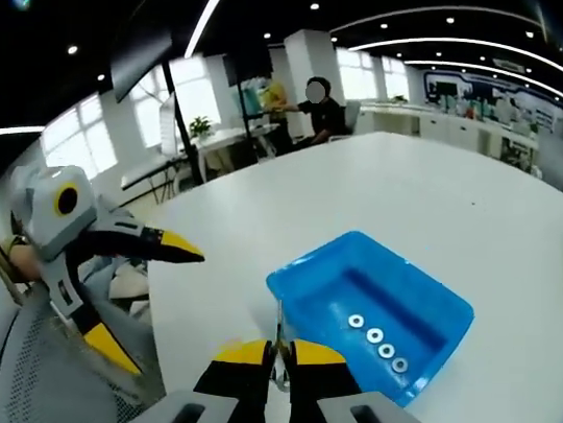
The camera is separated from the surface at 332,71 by 3.34 metres.
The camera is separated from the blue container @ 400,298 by 0.19 metres.
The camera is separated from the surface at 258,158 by 2.42 metres.
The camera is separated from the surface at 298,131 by 4.36 metres.
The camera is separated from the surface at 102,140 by 2.86 metres.
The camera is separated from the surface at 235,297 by 0.26 metres.
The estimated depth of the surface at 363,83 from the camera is 4.39 metres.
